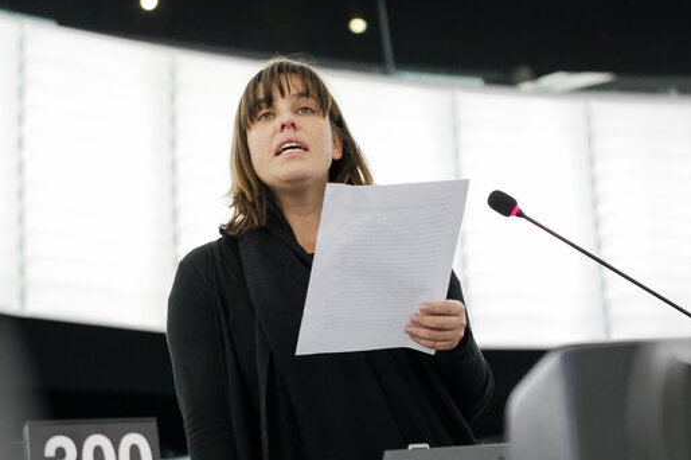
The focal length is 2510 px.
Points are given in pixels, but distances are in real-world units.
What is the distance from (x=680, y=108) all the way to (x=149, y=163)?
11.1 feet

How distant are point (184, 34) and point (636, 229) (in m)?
2.66

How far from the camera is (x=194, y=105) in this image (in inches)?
414

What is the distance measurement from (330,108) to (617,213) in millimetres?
8329

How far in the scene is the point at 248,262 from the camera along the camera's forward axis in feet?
11.3

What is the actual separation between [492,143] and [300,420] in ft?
29.0

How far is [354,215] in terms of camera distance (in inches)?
118

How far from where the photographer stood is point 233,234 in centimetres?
359

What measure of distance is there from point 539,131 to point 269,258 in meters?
8.74

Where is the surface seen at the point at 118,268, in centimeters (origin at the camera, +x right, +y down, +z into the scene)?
(-89, 15, 983)

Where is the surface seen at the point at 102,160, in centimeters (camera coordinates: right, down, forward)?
(-95, -27, 985)

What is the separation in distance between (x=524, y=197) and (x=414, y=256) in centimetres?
886

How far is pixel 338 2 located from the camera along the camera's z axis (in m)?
11.6

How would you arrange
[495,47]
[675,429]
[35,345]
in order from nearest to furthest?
[675,429] → [35,345] → [495,47]

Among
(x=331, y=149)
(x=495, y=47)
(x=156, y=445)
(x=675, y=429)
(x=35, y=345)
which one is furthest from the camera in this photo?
(x=495, y=47)

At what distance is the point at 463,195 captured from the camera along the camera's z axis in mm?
3061

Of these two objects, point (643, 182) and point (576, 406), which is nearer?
point (576, 406)

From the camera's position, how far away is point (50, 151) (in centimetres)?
953

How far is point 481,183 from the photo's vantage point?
11675mm

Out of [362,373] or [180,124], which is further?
[180,124]

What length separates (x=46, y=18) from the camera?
9.91 metres

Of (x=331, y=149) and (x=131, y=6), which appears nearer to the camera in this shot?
(x=331, y=149)

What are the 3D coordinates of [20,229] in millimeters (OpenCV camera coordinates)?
(-1192, -3, 9195)
